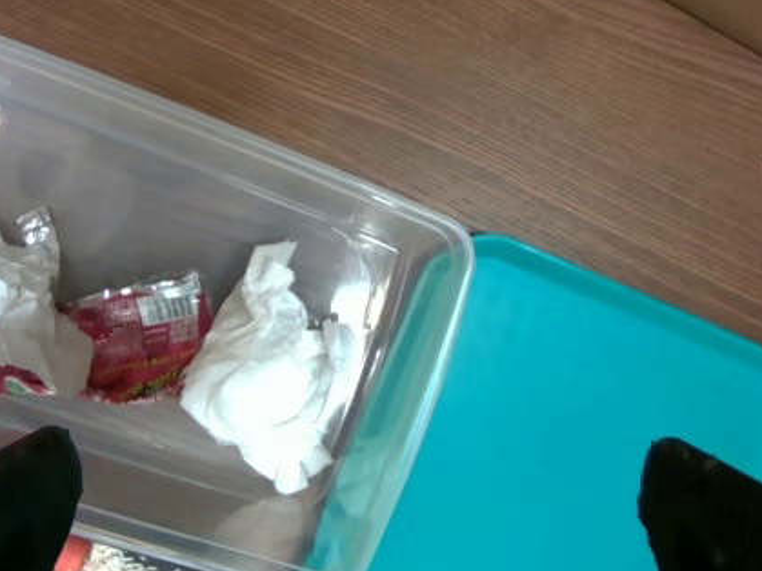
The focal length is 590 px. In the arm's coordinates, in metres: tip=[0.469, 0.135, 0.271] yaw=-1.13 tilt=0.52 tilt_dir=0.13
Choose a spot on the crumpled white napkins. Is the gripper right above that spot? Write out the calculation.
Crumpled white napkins: at (268, 368)
Going straight down, the gripper lands at: (286, 325)
Error right in the image ~ -0.010 m
Error up in the image ~ -0.021 m
Image right, in the arm's axes = (cos(yaw), sin(yaw)) = (cos(-1.13), sin(-1.13)) = (0.427, -0.904)
Image up, in the arm's axes = (-sin(yaw), cos(yaw)) = (0.904, 0.427)
Move = error right * image right + error up * image up = -0.010 * (0.427, -0.904) + (-0.021) * (0.904, 0.427) = (-0.023, 0.000) m
Goal = tip + move = (0.469, 0.135) + (-0.023, 0.000) = (0.446, 0.135) m
Length of the move = sqrt((-0.023)**2 + 0.000**2) = 0.023 m
Lined up (within 0.02 m)? 0.023 >= 0.02, so no
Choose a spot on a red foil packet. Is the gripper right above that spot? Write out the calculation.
Red foil packet: at (133, 339)
Going straight down, the gripper lands at: (286, 325)
Error right in the image ~ -0.086 m
Error up in the image ~ -0.009 m
Image right, in the arm's axes = (cos(yaw), sin(yaw)) = (cos(-1.13), sin(-1.13)) = (0.427, -0.904)
Image up, in the arm's axes = (-sin(yaw), cos(yaw)) = (0.904, 0.427)
Move = error right * image right + error up * image up = -0.086 * (0.427, -0.904) + (-0.009) * (0.904, 0.427) = (-0.045, 0.074) m
Goal = tip + move = (0.469, 0.135) + (-0.045, 0.074) = (0.424, 0.209) m
Length of the move = sqrt((-0.045)**2 + 0.074**2) = 0.087 m
Lined up (within 0.02 m)? 0.087 >= 0.02, so no
